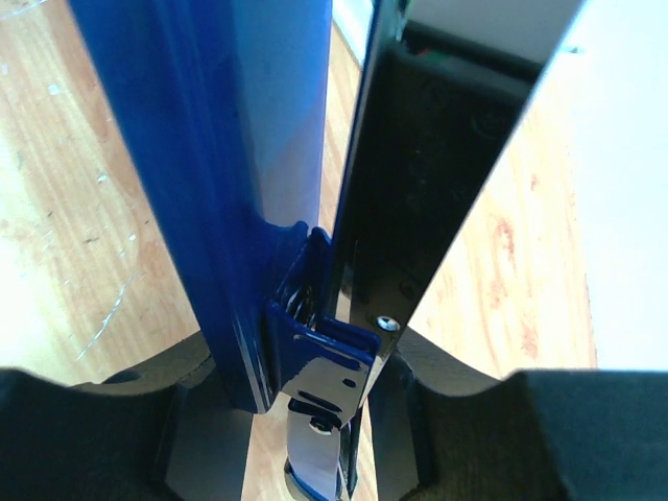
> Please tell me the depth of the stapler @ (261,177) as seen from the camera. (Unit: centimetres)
Approximately 6.3cm
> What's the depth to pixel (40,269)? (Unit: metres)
Approximately 0.169m
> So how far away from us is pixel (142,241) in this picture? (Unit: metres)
Approximately 0.193m
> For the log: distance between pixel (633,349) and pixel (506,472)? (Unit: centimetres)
Approximately 56.5cm
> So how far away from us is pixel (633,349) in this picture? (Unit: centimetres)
Approximately 47.6cm
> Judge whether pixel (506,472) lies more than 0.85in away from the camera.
Yep
